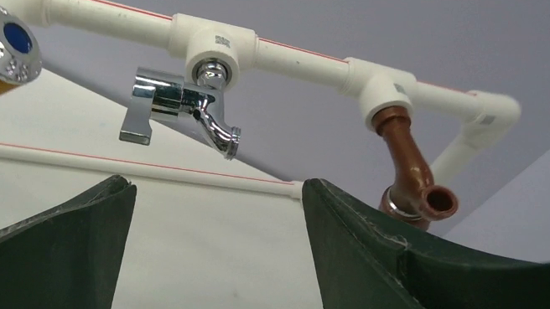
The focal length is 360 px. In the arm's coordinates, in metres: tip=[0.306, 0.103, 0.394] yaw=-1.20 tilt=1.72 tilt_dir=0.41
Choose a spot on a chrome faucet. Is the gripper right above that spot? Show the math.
Chrome faucet: at (182, 104)
Spot straight below the gripper: below the picture
Offset right in the picture ≈ -0.018 m
Offset up in the picture ≈ 0.068 m
Picture right, in the arm's axes = (cos(yaw), sin(yaw)) = (cos(-1.20), sin(-1.20)) = (0.362, -0.932)
Picture up, in the arm's axes = (-sin(yaw), cos(yaw)) = (0.932, 0.362)
Move = offset right × picture right + offset up × picture up = -0.018 × (0.362, -0.932) + 0.068 × (0.932, 0.362) = (0.057, 0.041) m
Target = tip + move = (0.306, 0.103) + (0.057, 0.041) = (0.363, 0.144) m
Distance to move = √(0.057² + 0.041²) = 0.070 m
Lined up (within 0.02 m)? 0.070 ≥ 0.02, so no
